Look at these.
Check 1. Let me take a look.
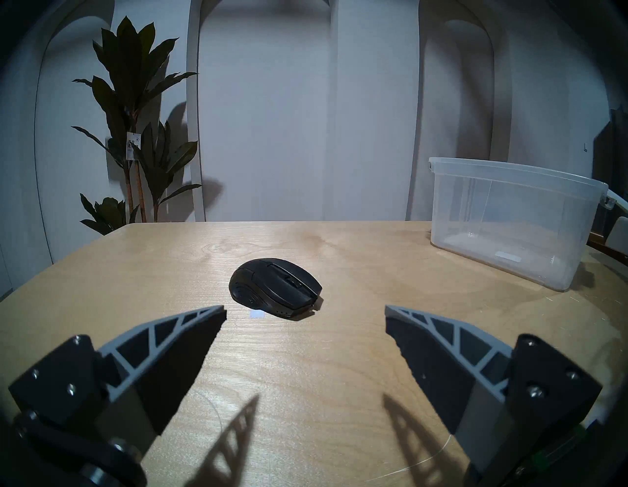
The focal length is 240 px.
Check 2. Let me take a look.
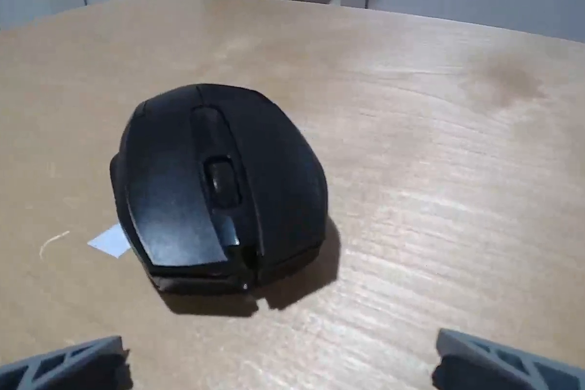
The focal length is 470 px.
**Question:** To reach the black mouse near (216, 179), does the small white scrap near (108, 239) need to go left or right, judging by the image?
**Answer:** right

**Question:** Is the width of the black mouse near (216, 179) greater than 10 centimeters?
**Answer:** no

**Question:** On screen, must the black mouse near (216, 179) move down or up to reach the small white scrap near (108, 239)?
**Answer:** down

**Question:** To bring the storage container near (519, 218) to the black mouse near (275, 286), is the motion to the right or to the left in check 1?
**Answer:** left

